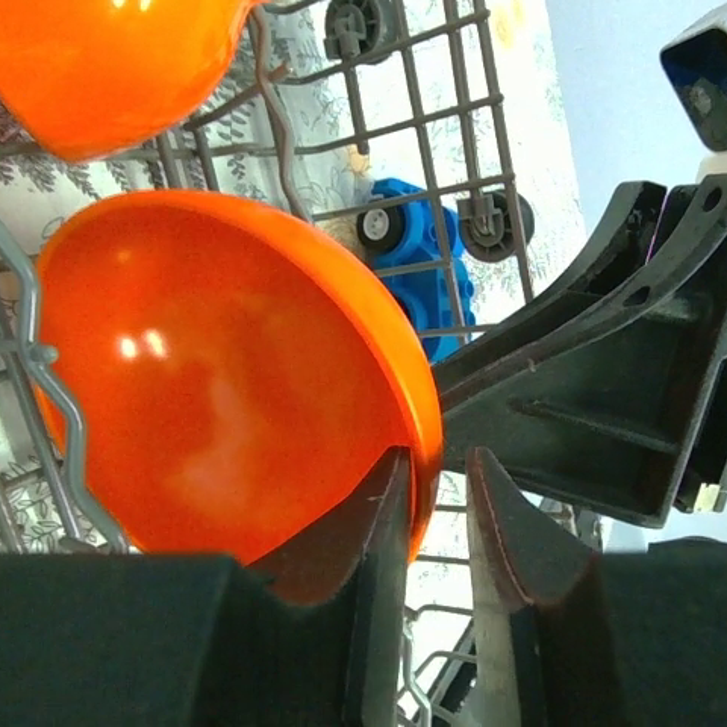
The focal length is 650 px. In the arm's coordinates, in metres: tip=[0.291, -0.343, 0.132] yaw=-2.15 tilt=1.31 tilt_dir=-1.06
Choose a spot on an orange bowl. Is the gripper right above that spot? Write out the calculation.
Orange bowl: at (244, 367)
Spot straight below the gripper: (292, 453)
Error right in the picture ≈ -0.010 m
Error up in the picture ≈ 0.022 m
Picture right, in the arm's axes = (cos(yaw), sin(yaw)) = (cos(-2.15), sin(-2.15)) = (-0.547, -0.837)
Picture up, in the arm's axes = (-sin(yaw), cos(yaw)) = (0.837, -0.547)
Move = error right × picture right + error up × picture up = -0.010 × (-0.547, -0.837) + 0.022 × (0.837, -0.547) = (0.024, -0.004) m
New position = tip + move = (0.291, -0.343) + (0.024, -0.004) = (0.315, -0.347) m
Distance to move = √(0.024² + (-0.004)²) = 0.024 m
Lined up (within 0.02 m)? 0.024 ≥ 0.02, so no
